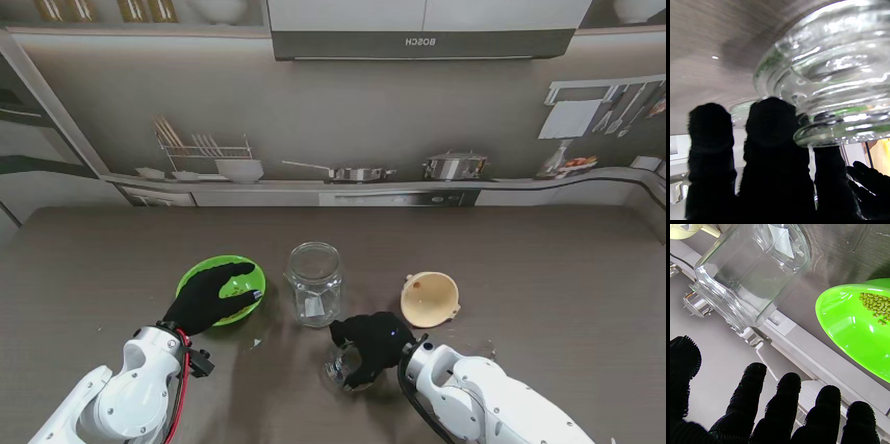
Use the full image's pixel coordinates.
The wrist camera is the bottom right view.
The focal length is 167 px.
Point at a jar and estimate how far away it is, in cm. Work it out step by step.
Pixel: (752, 275)
Endpoints: (722, 237), (781, 292)
Apparent size = √((781 − 722)² + (292 − 237)²) = 81 px
Physical size ≈ 9.3 cm
Depth = focal length × physical size / apparent size = 167 × 9.3 / 81 = 19.2 cm
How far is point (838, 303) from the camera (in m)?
0.208
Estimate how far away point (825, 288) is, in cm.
25.8
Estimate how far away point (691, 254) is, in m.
0.722
